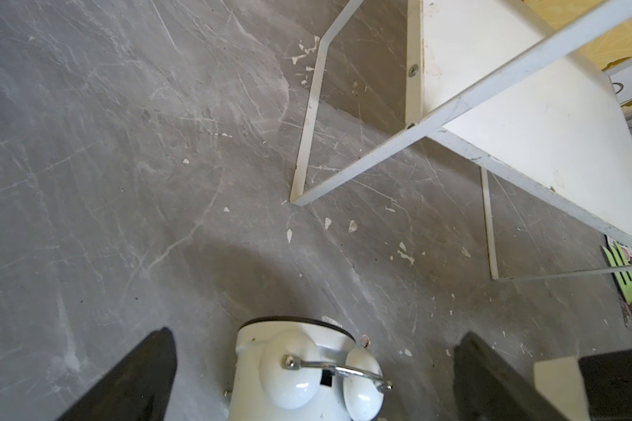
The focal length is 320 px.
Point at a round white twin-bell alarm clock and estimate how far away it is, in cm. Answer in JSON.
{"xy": [293, 383], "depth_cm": 16.1}
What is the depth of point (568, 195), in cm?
22.1
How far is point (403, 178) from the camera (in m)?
0.39
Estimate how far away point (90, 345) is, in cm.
19.9
